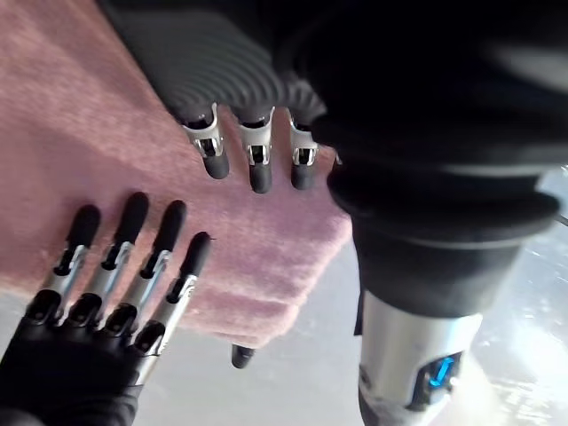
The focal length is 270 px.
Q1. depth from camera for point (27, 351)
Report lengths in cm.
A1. 15.2 cm

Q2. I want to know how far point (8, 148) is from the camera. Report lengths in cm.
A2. 15.3 cm

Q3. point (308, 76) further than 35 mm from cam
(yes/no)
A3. yes

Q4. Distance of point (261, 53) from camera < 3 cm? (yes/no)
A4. no

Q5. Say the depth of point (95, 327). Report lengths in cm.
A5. 16.9 cm

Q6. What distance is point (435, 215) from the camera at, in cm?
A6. 5.1 cm

